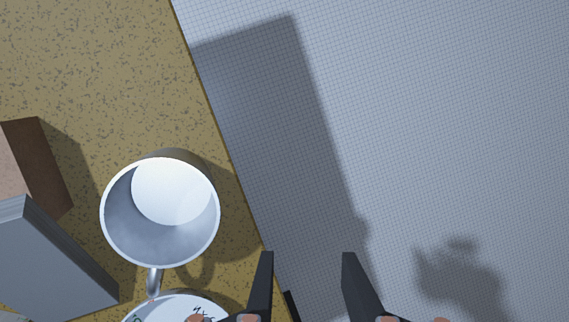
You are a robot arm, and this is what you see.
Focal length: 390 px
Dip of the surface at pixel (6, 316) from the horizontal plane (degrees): 90
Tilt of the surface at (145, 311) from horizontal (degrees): 0
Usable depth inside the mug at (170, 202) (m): 0.07
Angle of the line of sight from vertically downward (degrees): 15
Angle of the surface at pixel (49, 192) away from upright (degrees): 0
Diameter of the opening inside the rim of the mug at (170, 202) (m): 0.08
